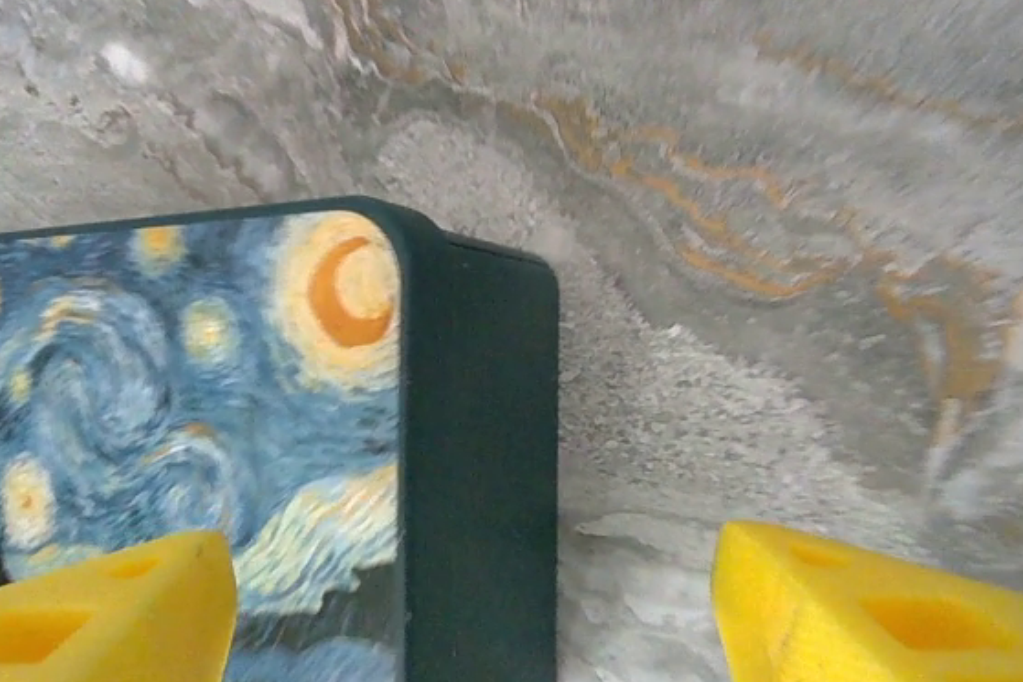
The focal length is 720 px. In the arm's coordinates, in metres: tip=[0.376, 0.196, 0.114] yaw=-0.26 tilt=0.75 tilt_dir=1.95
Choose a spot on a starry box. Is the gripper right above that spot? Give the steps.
Starry box: pixel (313, 381)
Where the gripper would land: (658, 474)
Error right in the image ≈ -0.043 m
Error up in the image ≈ 0.023 m
Image right, in the arm's axes = (cos(yaw), sin(yaw)) = (cos(-0.26), sin(-0.26)) = (0.966, -0.257)
Image up, in the arm's axes = (-sin(yaw), cos(yaw)) = (0.257, 0.966)
Move = error right × image right + error up × image up = -0.043 × (0.966, -0.257) + 0.023 × (0.257, 0.966) = (-0.036, 0.033) m
Goal = tip + move = (0.376, 0.196) + (-0.036, 0.033) = (0.340, 0.229) m
Distance to move = √((-0.036)² + 0.033²) = 0.049 m
Lined up (within 0.02 m)? 0.049 ≥ 0.02, so no
